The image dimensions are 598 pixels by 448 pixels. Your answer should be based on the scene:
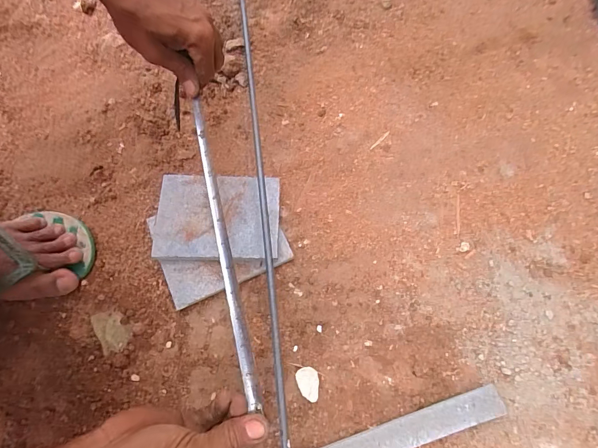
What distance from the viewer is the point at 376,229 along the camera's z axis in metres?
0.46

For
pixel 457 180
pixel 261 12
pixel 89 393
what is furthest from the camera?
pixel 261 12

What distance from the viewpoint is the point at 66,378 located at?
40.6 cm

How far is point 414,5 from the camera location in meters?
0.55

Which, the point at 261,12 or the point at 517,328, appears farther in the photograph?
the point at 261,12

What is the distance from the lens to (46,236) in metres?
0.44

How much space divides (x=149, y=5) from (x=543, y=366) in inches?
22.15

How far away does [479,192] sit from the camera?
47.4 cm

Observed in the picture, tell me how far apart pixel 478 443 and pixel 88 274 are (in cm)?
49.1

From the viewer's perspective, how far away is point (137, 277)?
44.6 cm

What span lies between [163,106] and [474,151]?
17.62 inches

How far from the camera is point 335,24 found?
0.55m

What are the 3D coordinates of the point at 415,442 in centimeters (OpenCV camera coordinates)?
(12.0, 22.4, 36.2)

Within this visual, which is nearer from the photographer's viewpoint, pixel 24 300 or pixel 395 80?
pixel 24 300

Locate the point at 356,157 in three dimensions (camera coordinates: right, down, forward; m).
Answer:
(0.081, -0.093, 0.494)

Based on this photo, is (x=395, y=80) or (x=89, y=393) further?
(x=395, y=80)

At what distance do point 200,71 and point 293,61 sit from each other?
190mm

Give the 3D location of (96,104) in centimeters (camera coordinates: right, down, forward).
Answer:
(-29.1, -17.2, 50.7)

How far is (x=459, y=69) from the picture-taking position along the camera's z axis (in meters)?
0.52

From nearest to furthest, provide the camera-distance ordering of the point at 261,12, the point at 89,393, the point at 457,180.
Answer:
the point at 89,393 → the point at 457,180 → the point at 261,12

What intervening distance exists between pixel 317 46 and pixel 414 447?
540 mm

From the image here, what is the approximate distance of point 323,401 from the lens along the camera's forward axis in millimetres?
392

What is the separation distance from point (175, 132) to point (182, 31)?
0.18 meters
